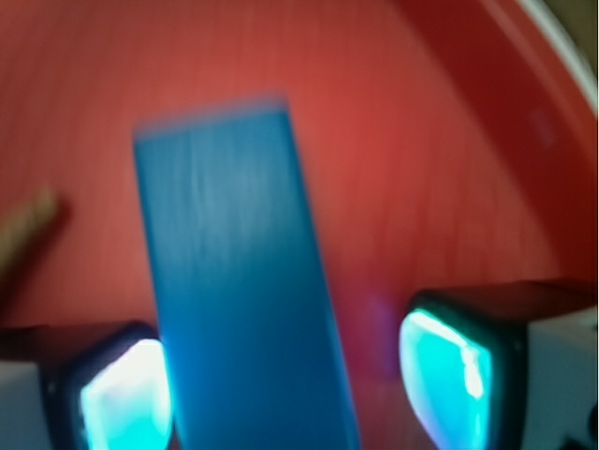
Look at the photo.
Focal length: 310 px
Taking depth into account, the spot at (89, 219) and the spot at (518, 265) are twelve centimetres apart.
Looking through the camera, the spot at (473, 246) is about eight centimetres away.
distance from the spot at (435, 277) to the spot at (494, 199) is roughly three centimetres
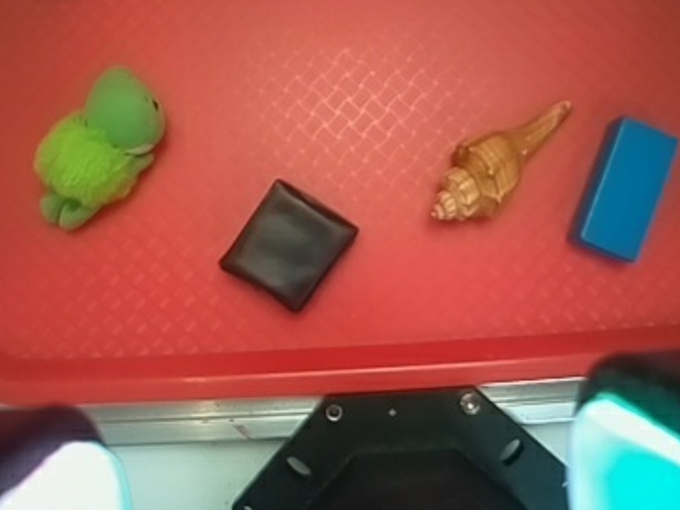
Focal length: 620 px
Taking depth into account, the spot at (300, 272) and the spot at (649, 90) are nineteen centimetres apart.
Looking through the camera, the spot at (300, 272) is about twenty-seven centimetres away.
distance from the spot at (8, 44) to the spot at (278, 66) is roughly thirteen centimetres
